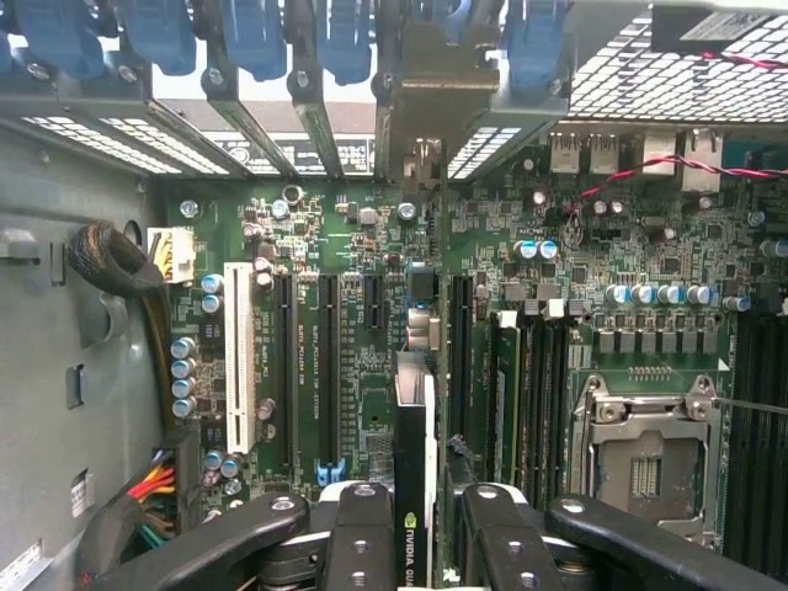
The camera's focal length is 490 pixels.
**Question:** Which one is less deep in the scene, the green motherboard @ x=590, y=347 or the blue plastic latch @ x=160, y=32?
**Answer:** the blue plastic latch

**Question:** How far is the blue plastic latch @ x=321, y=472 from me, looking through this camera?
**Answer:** 0.221 m

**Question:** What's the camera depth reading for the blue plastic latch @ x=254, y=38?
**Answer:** 0.100 m

